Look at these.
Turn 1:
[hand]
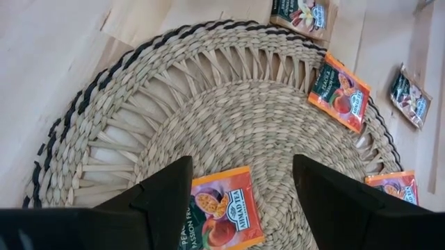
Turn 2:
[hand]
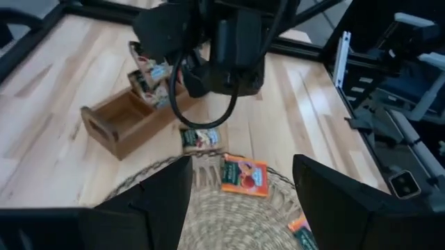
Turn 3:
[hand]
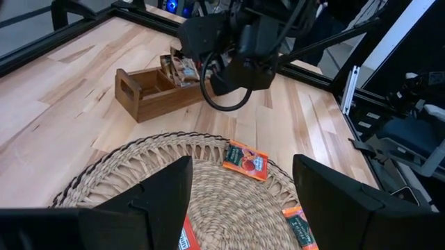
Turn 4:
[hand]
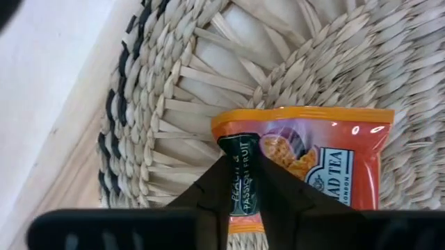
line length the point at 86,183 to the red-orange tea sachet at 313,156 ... 0.122 m
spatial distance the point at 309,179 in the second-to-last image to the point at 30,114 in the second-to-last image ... 0.400 m
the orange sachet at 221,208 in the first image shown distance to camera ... 0.180 m
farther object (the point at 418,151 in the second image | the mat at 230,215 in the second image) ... the point at 418,151 in the second image
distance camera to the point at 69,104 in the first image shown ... 0.162 m
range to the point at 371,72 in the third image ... 2.727 m
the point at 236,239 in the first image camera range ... 0.182 m
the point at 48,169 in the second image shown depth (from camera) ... 0.313 m
